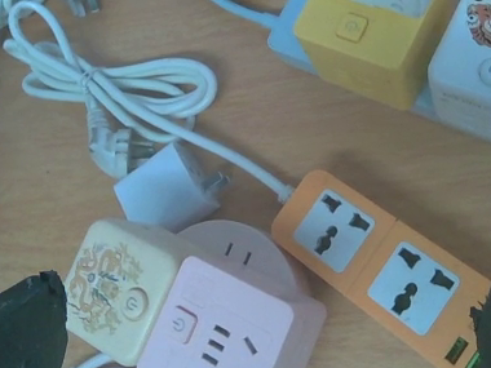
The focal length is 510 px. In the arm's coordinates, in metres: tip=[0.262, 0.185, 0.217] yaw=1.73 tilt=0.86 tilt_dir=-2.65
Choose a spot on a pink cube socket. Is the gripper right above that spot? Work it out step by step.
Pink cube socket: pixel (226, 338)
Spot straight below the gripper: (397, 309)
Gap right in the image ≈ -0.066 m
Gap up in the image ≈ -0.012 m
Image right, in the arm's axes = (cos(yaw), sin(yaw)) = (cos(1.73), sin(1.73)) = (-0.159, 0.987)
Image up, in the arm's axes = (-sin(yaw), cos(yaw)) = (-0.987, -0.159)
Move = gap right × image right + gap up × image up = -0.066 × (-0.159, 0.987) + (-0.012) × (-0.987, -0.159) = (0.022, -0.063) m
Target = tip + move = (0.262, 0.185) + (0.022, -0.063) = (0.284, 0.122) m
Length of the move = √(0.022² + (-0.063)²) = 0.067 m
Lined up (within 0.02 m)? 0.067 ≥ 0.02, so no
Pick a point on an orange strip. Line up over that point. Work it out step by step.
Orange strip: pixel (388, 269)
Spot straight below the gripper: (397, 309)
Gap right in the image ≈ -0.003 m
Gap up in the image ≈ 0.020 m
Image right, in the arm's axes = (cos(yaw), sin(yaw)) = (cos(1.73), sin(1.73)) = (-0.159, 0.987)
Image up, in the arm's axes = (-sin(yaw), cos(yaw)) = (-0.987, -0.159)
Move = gap right × image right + gap up × image up = -0.003 × (-0.159, 0.987) + 0.020 × (-0.987, -0.159) = (-0.019, -0.006) m
Target = tip + move = (0.262, 0.185) + (-0.019, -0.006) = (0.243, 0.179) m
Length of the move = √((-0.019)² + (-0.006)²) = 0.01992 m
Lined up before moving (within 0.02 m)? 0.01992 < 0.02, so yes
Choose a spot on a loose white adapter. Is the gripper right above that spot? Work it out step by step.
Loose white adapter: pixel (163, 190)
Spot straight below the gripper: (397, 309)
Gap right in the image ≈ -0.139 m
Gap up in the image ≈ 0.071 m
Image right, in the arm's axes = (cos(yaw), sin(yaw)) = (cos(1.73), sin(1.73)) = (-0.159, 0.987)
Image up, in the arm's axes = (-sin(yaw), cos(yaw)) = (-0.987, -0.159)
Move = gap right × image right + gap up × image up = -0.139 × (-0.159, 0.987) + 0.071 × (-0.987, -0.159) = (-0.048, -0.148) m
Target = tip + move = (0.262, 0.185) + (-0.048, -0.148) = (0.214, 0.037) m
Length of the move = √((-0.048)² + (-0.148)²) = 0.156 m
Lined up (within 0.02 m)? 0.156 ≥ 0.02, so no
